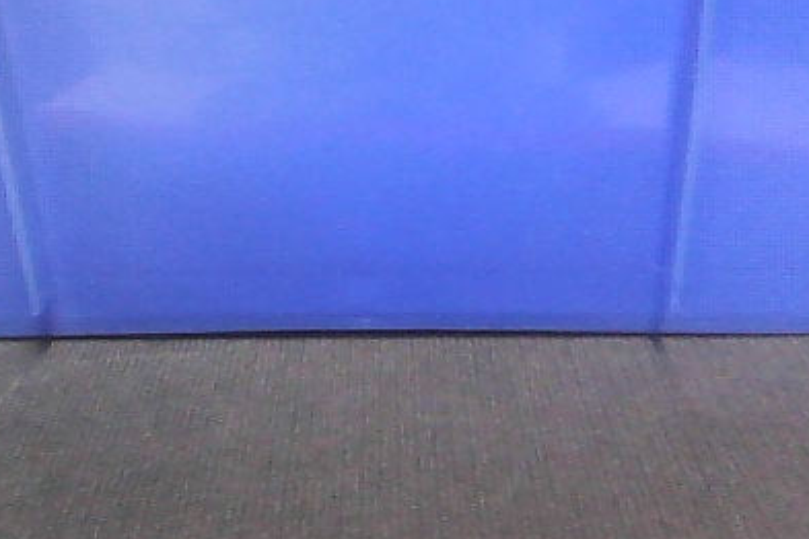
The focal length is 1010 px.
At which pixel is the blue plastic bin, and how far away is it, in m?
(560, 25), 0.274 m
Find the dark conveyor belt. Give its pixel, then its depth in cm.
(711, 490), 25.7 cm
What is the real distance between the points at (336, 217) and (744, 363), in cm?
13.2
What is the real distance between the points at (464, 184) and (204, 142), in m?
0.076
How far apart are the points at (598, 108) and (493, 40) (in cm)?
3.6
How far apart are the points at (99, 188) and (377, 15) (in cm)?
9.9
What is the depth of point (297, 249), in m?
0.306
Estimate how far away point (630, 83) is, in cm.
28.1
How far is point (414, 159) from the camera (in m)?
0.292
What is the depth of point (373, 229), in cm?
30.3
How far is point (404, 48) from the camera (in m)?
0.278
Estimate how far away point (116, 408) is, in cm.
29.5
